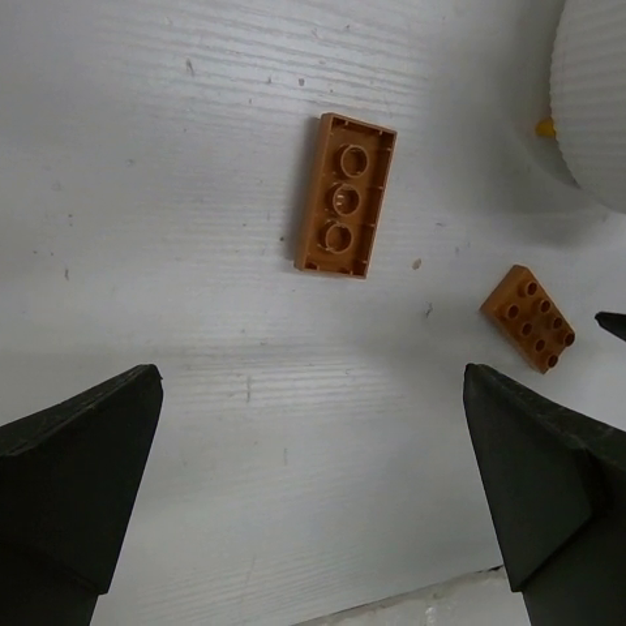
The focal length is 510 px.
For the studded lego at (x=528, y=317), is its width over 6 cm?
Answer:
No.
